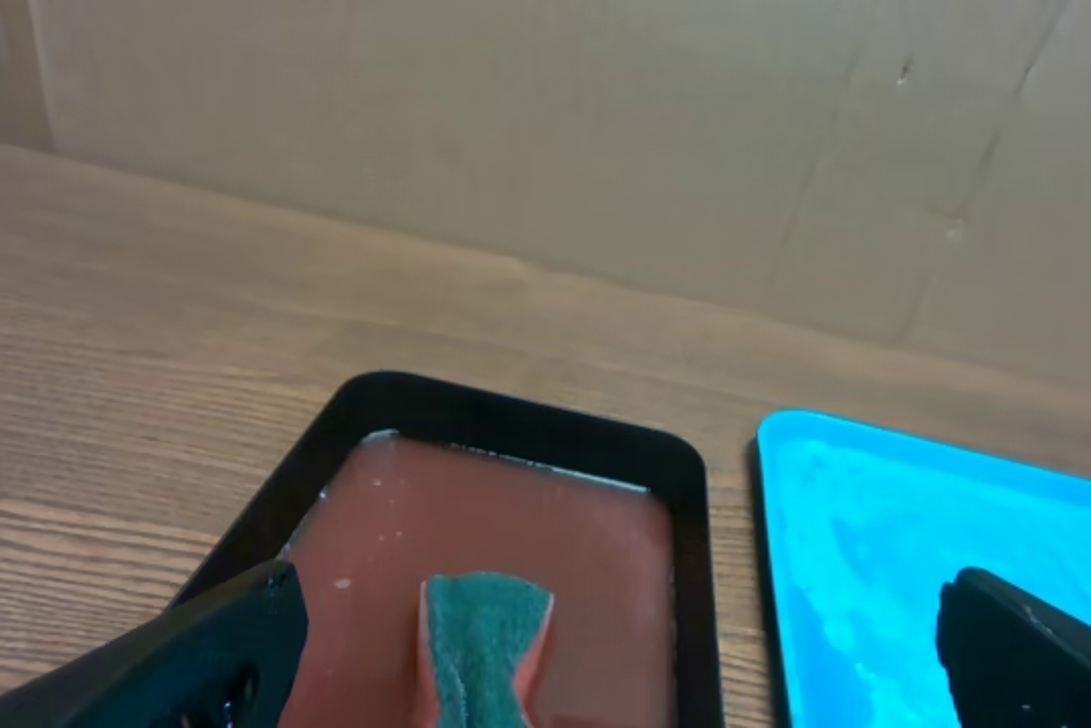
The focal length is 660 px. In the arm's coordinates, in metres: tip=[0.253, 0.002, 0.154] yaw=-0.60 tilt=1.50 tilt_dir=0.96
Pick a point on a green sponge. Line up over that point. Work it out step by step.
Green sponge: pixel (483, 646)
Where the gripper would land: below the image
Offset right in the image ≈ -0.018 m
Offset up in the image ≈ 0.088 m
Image right, in the arm's axes = (cos(yaw), sin(yaw)) = (cos(-0.60), sin(-0.60)) = (0.825, -0.565)
Image up, in the arm's axes = (-sin(yaw), cos(yaw)) = (0.565, 0.825)
Move = offset right × image right + offset up × image up = -0.018 × (0.825, -0.565) + 0.088 × (0.565, 0.825) = (0.035, 0.083) m
New position = tip + move = (0.253, 0.002) + (0.035, 0.083) = (0.288, 0.085) m
Length of the move = √(0.035² + 0.083²) = 0.090 m
Lined up already (within 0.02 m)? 0.090 ≥ 0.02, so no
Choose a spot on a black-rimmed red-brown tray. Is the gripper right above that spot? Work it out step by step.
Black-rimmed red-brown tray: pixel (512, 496)
Where the gripper would land: below the image
Offset right in the image ≈ -0.020 m
Offset up in the image ≈ 0.191 m
Image right, in the arm's axes = (cos(yaw), sin(yaw)) = (cos(-0.60), sin(-0.60)) = (0.825, -0.565)
Image up, in the arm's axes = (-sin(yaw), cos(yaw)) = (0.565, 0.825)
Move = offset right × image right + offset up × image up = -0.020 × (0.825, -0.565) + 0.191 × (0.565, 0.825) = (0.091, 0.169) m
New position = tip + move = (0.253, 0.002) + (0.091, 0.169) = (0.344, 0.171) m
Length of the move = √(0.091² + 0.169²) = 0.192 m
Lined up (within 0.02 m)? 0.192 ≥ 0.02, so no
